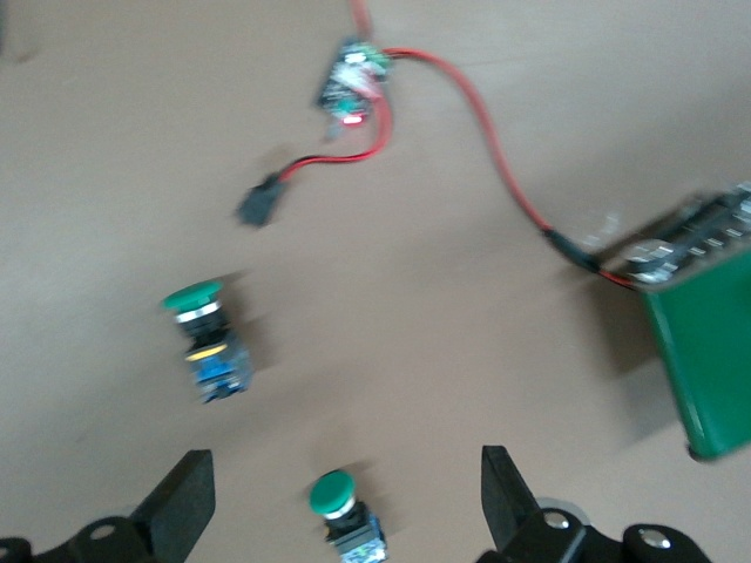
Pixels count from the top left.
- To push the black connector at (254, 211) off the nearer of the photo's left and right edges, which side of it do I poke, right or left?
a. left
b. right
- b.
- Scanning the photo bottom row first and moving up, which gets encountered earlier, the green button at (332, 492) or the black connector?
a. the black connector
b. the green button
- b.
